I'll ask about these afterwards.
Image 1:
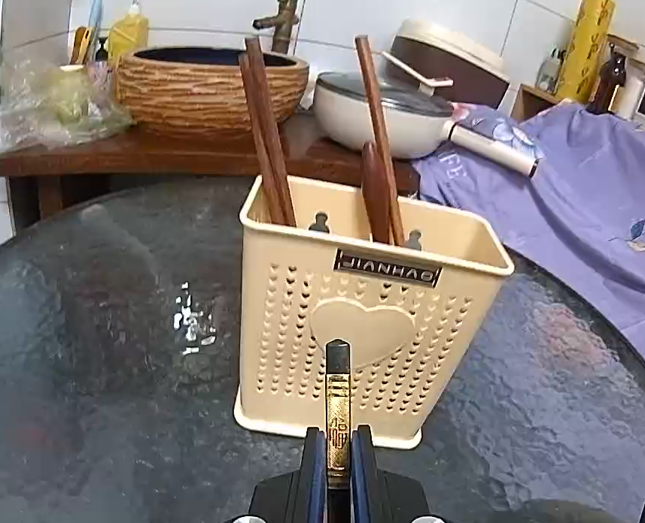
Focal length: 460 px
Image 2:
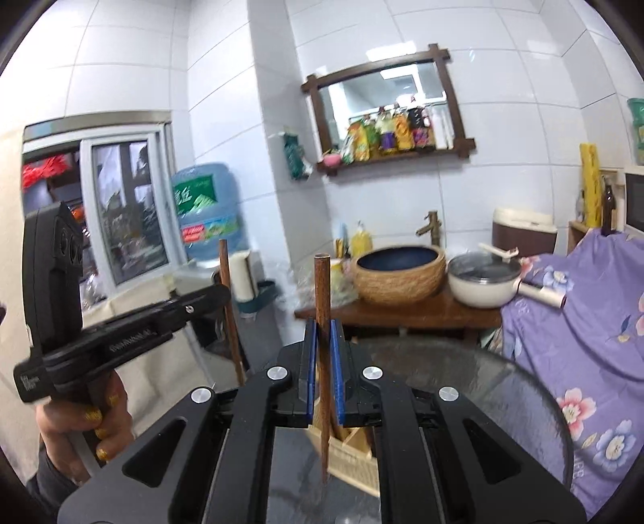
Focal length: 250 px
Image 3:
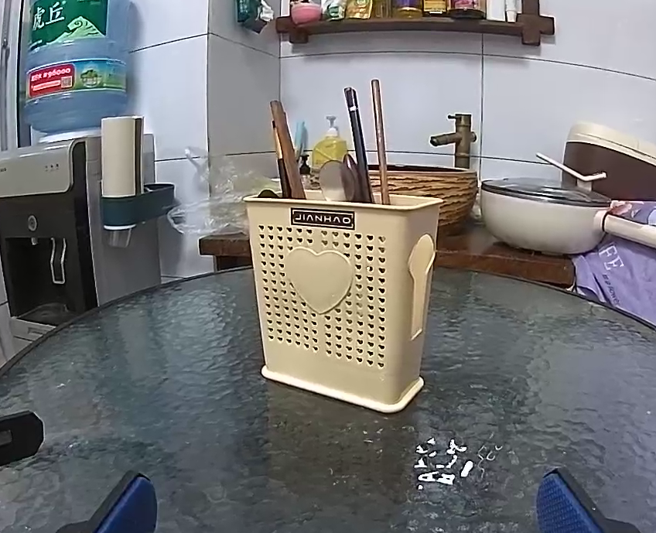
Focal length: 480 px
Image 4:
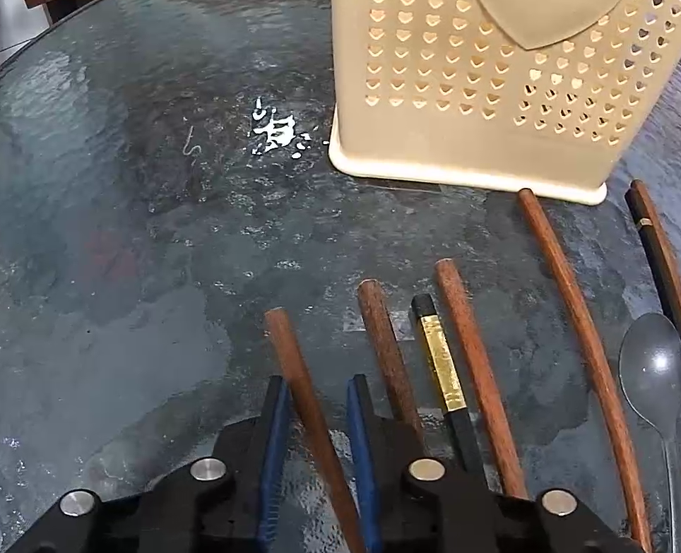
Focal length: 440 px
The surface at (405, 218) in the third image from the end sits 1134 mm from the camera.
